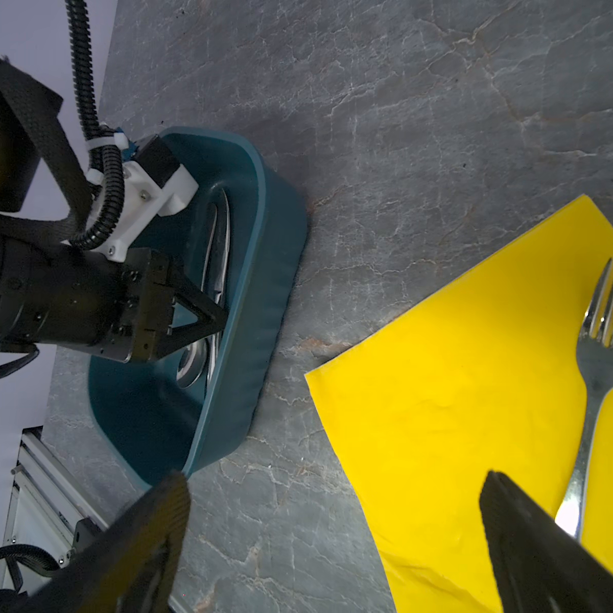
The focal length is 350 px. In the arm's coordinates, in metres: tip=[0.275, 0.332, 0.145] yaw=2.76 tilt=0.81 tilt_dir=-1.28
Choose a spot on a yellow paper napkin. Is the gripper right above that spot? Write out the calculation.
Yellow paper napkin: at (474, 397)
Where the gripper would land: (450, 412)
Error right in the picture ≈ 0.014 m
Error up in the picture ≈ 0.010 m
Picture right, in the arm's axes = (cos(yaw), sin(yaw)) = (cos(2.76), sin(2.76)) = (-0.928, 0.372)
Picture up, in the arm's axes = (-sin(yaw), cos(yaw)) = (-0.372, -0.928)
Move = error right * picture right + error up * picture up = 0.014 * (-0.928, 0.372) + 0.010 * (-0.372, -0.928) = (-0.017, -0.004) m
New position = tip + move = (0.275, 0.332) + (-0.017, -0.004) = (0.258, 0.328) m
Distance to move = sqrt((-0.017)^2 + (-0.004)^2) = 0.017 m
Lined up (within 0.02 m)? 0.017 < 0.02, so yes
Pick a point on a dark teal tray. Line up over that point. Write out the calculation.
Dark teal tray: at (262, 297)
Where the gripper would land: (450, 412)
Error right in the picture ≈ -0.116 m
Error up in the picture ≈ 0.069 m
Picture right, in the arm's axes = (cos(yaw), sin(yaw)) = (cos(2.76), sin(2.76)) = (-0.928, 0.372)
Picture up, in the arm's axes = (-sin(yaw), cos(yaw)) = (-0.372, -0.928)
Move = error right * picture right + error up * picture up = -0.116 * (-0.928, 0.372) + 0.069 * (-0.372, -0.928) = (0.082, -0.107) m
New position = tip + move = (0.275, 0.332) + (0.082, -0.107) = (0.357, 0.225) m
Distance to move = sqrt(0.082^2 + (-0.107)^2) = 0.135 m
Lined up before the move (within 0.02 m)? 0.135 >= 0.02, so no
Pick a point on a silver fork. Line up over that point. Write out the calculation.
Silver fork: at (602, 372)
Where the gripper would land: (450, 412)
Error right in the picture ≈ 0.073 m
Error up in the picture ≈ 0.025 m
Picture right, in the arm's axes = (cos(yaw), sin(yaw)) = (cos(2.76), sin(2.76)) = (-0.928, 0.372)
Picture up, in the arm's axes = (-sin(yaw), cos(yaw)) = (-0.372, -0.928)
Move = error right * picture right + error up * picture up = 0.073 * (-0.928, 0.372) + 0.025 * (-0.372, -0.928) = (-0.077, 0.004) m
New position = tip + move = (0.275, 0.332) + (-0.077, 0.004) = (0.198, 0.336) m
Distance to move = sqrt((-0.077)^2 + 0.004^2) = 0.077 m
Lined up before the move (within 0.02 m)? 0.077 >= 0.02, so no
